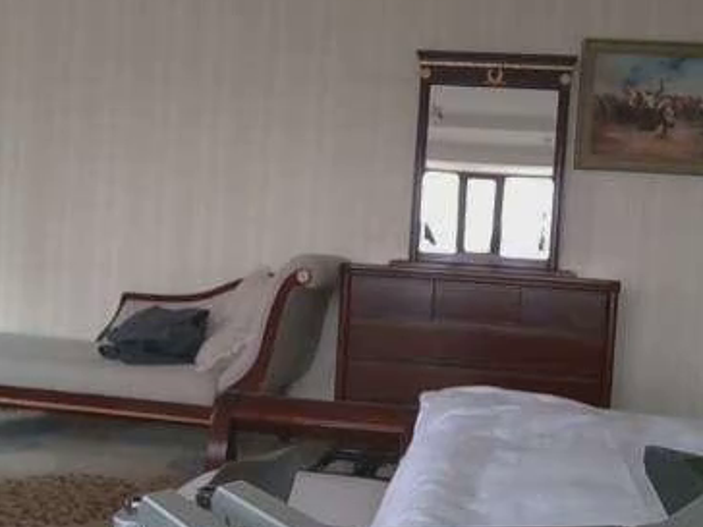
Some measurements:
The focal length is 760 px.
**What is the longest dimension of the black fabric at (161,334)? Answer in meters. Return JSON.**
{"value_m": 0.45}

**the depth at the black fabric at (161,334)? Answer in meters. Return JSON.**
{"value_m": 3.25}

